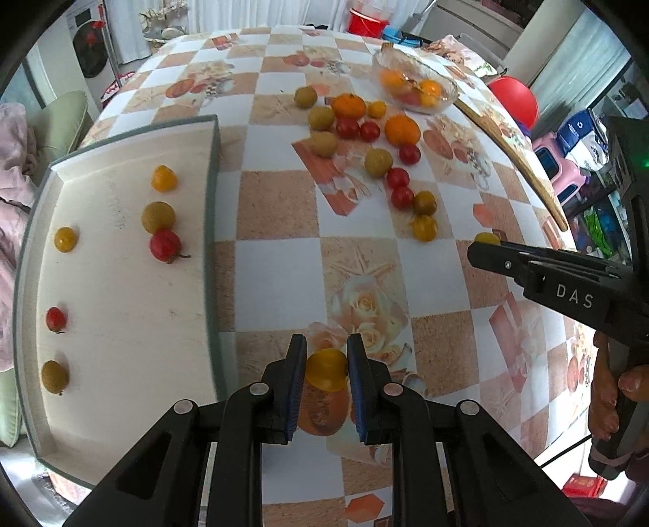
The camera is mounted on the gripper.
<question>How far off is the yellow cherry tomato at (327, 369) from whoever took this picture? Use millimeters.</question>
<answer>113 millimeters</answer>
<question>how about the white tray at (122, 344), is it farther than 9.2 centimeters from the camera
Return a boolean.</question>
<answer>true</answer>
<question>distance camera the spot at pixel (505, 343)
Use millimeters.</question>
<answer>191 millimeters</answer>
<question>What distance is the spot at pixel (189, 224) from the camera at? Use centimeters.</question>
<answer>16.7 centimeters</answer>
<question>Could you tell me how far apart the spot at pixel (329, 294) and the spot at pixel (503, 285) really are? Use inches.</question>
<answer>7.1 inches</answer>
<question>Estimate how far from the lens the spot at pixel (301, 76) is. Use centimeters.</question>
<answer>25.7 centimeters</answer>
